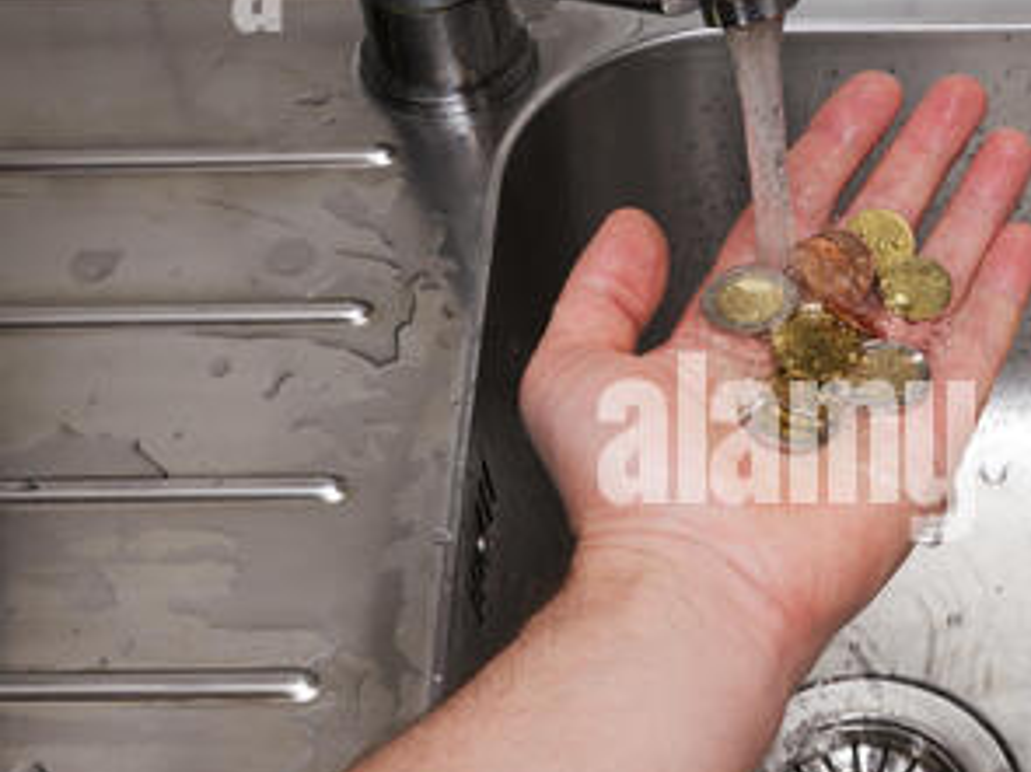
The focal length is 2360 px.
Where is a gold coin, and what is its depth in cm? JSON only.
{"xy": [749, 302], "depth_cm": 65.7}
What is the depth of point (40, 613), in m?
0.592
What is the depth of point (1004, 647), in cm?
70.4
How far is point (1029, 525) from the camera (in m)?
0.726
